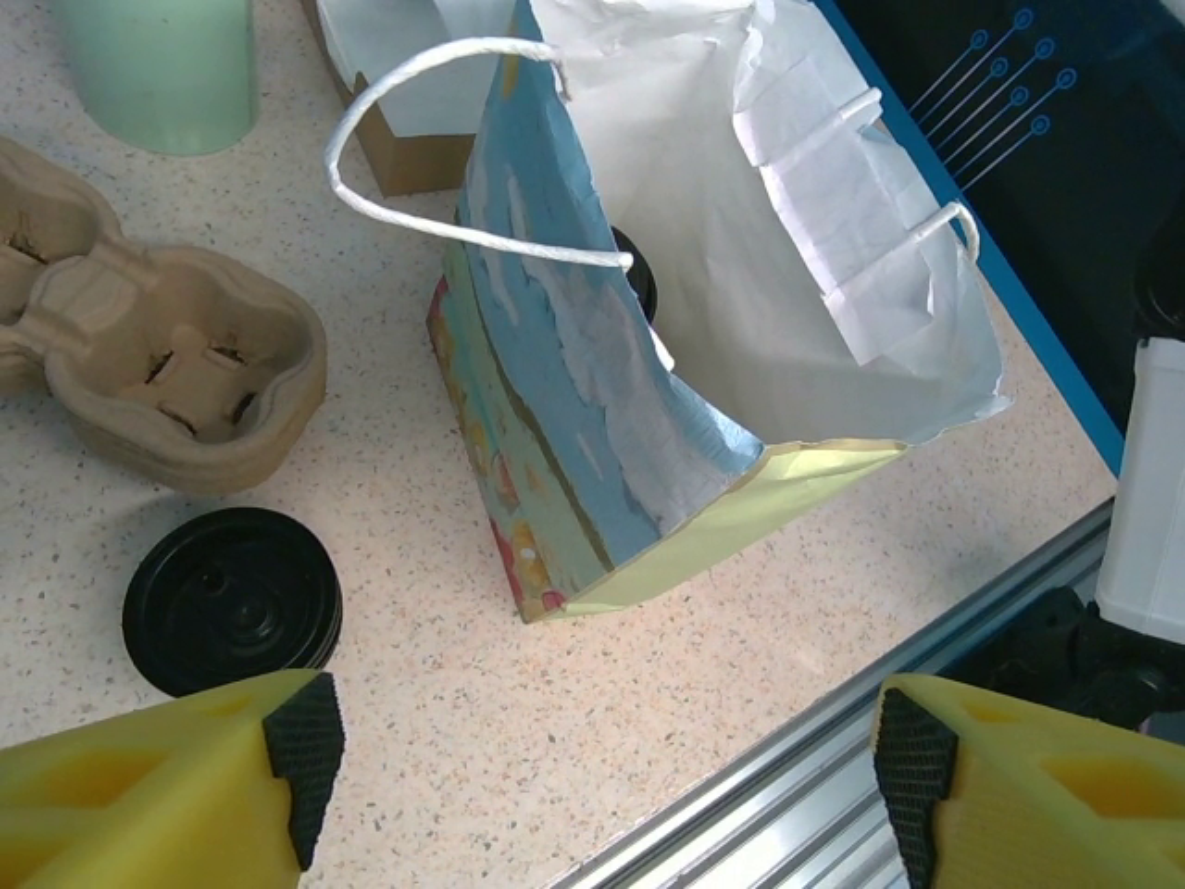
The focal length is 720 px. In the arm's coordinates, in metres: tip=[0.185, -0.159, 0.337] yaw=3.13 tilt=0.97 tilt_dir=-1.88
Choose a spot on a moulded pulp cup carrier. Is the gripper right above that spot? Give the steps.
Moulded pulp cup carrier: pixel (176, 362)
Spot straight below the gripper: (362, 758)
Offset right in the picture ≈ -0.121 m
Offset up in the picture ≈ 0.184 m
Picture right, in the arm's axes = (cos(yaw), sin(yaw)) = (cos(3.13), sin(3.13)) = (-1.000, 0.012)
Picture up, in the arm's axes = (-sin(yaw), cos(yaw)) = (-0.012, -1.000)
Move = offset right × picture right + offset up × picture up = -0.121 × (-1.000, 0.012) + 0.184 × (-0.012, -1.000) = (0.119, -0.185) m
New position = tip + move = (0.185, -0.159) + (0.119, -0.185) = (0.304, -0.344) m
Length of the move = √(0.119² + (-0.185)²) = 0.220 m
Lined up (within 0.02 m)? 0.220 ≥ 0.02, so no
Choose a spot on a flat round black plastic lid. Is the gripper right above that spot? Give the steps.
Flat round black plastic lid: pixel (232, 602)
Spot straight below the gripper: (362, 758)
Offset right in the picture ≈ -0.072 m
Offset up in the picture ≈ 0.065 m
Picture right, in the arm's axes = (cos(yaw), sin(yaw)) = (cos(3.13), sin(3.13)) = (-1.000, 0.012)
Picture up, in the arm's axes = (-sin(yaw), cos(yaw)) = (-0.012, -1.000)
Move = offset right × picture right + offset up × picture up = -0.072 × (-1.000, 0.012) + 0.065 × (-0.012, -1.000) = (0.071, -0.066) m
New position = tip + move = (0.185, -0.159) + (0.071, -0.066) = (0.256, -0.225) m
Length of the move = √(0.071² + (-0.066)²) = 0.097 m
Lined up (within 0.02 m)? 0.097 ≥ 0.02, so no
